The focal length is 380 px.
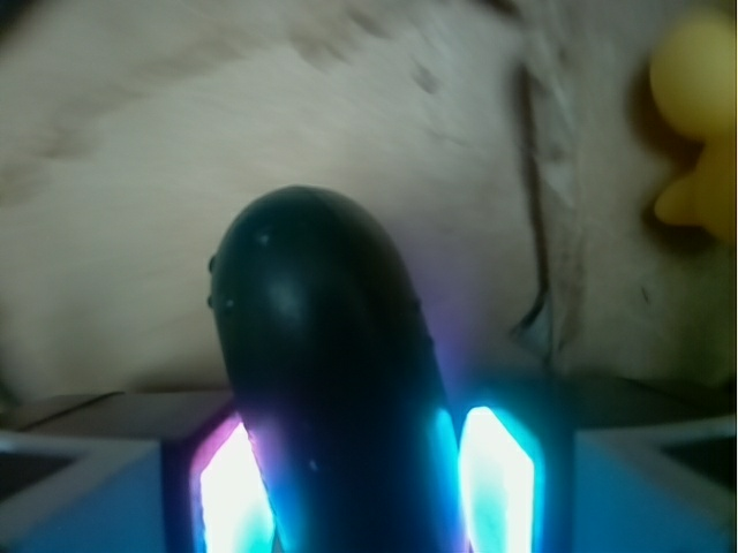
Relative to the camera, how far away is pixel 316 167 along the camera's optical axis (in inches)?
3.35

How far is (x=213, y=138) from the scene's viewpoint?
3.37 inches

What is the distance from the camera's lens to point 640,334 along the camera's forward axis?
0.08 m

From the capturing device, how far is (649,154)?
0.254 feet

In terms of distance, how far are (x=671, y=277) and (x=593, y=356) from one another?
0.98 inches

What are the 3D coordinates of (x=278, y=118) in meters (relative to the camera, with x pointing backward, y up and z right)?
(-0.084, 0.037, -0.016)

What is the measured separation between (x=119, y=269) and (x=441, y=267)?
0.251ft

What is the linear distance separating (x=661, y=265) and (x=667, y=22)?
5.3cm

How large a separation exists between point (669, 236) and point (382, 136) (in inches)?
2.65

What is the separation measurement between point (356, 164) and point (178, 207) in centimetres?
4.3

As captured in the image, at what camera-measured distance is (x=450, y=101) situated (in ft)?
0.27

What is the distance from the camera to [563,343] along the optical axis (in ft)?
0.28

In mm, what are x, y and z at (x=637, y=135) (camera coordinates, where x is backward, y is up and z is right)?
(-77, 32, 62)

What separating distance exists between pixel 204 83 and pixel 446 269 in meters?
0.07

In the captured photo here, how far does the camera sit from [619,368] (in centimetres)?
8.4

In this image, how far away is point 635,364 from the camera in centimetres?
8.3

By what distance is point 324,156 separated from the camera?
85mm

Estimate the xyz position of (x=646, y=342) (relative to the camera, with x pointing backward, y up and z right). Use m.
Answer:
(-0.082, -0.014, 0.067)
